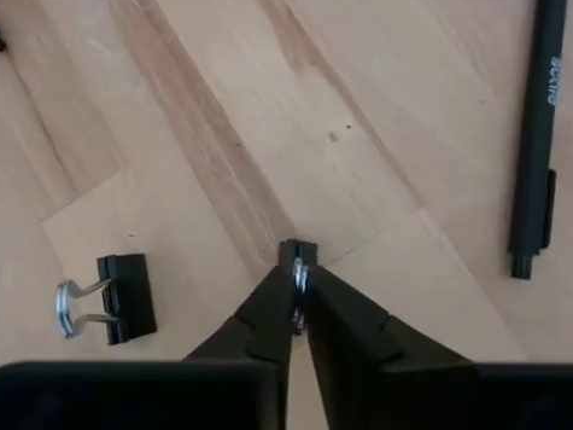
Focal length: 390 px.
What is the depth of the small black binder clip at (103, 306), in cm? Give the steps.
Physical size: about 3.0 cm
Opposite edges: (97, 266), (110, 344)
Size in pixels = sqrt((110 - 97)^2 + (344 - 266)^2) = 79 px
Depth = focal length * physical size / size in pixels = 390 * 3.0 / 79 = 14.8 cm
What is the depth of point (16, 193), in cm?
17.3
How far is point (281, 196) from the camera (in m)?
0.157
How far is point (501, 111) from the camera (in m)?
0.150
